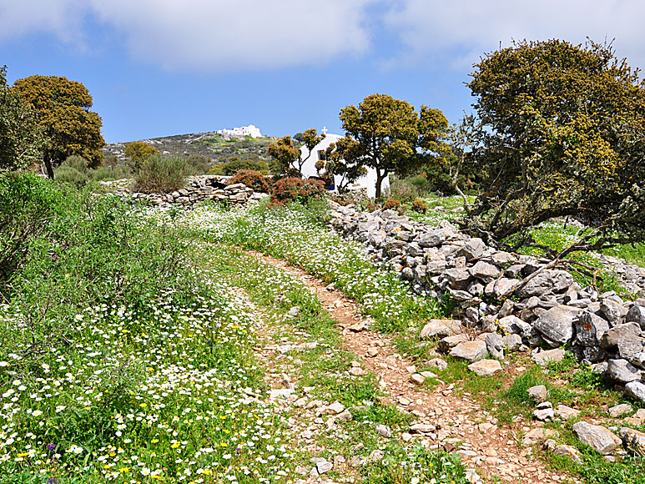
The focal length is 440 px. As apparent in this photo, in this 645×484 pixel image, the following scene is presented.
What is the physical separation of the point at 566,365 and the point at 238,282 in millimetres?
6789

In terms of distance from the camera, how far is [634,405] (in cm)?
462

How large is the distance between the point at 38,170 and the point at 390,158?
17.8 metres

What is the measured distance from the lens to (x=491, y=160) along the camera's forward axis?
35.9 feet

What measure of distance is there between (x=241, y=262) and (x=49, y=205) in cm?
458

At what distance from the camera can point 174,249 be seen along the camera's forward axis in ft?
26.2

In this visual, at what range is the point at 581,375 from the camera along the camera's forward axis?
5.25m

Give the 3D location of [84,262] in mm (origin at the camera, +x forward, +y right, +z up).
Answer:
(6931, -3802, -326)

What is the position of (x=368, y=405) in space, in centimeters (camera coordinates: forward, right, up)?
(527, 55, -197)

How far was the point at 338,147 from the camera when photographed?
78.5ft

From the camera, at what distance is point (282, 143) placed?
2466cm

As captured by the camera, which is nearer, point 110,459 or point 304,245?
point 110,459

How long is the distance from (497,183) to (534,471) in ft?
27.7

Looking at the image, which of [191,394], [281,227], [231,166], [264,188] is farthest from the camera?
[231,166]

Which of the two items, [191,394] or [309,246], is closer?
[191,394]

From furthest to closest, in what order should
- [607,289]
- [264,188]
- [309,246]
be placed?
1. [264,188]
2. [309,246]
3. [607,289]

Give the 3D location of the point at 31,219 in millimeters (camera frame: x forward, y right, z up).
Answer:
(8422, -5662, 430)

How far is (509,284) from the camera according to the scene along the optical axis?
714 cm

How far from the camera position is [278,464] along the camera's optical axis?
14.0 ft

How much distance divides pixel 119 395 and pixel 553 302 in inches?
230

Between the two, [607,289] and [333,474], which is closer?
[333,474]

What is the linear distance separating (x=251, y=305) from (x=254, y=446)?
14.5 feet

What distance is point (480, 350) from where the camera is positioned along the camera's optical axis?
6.12 metres
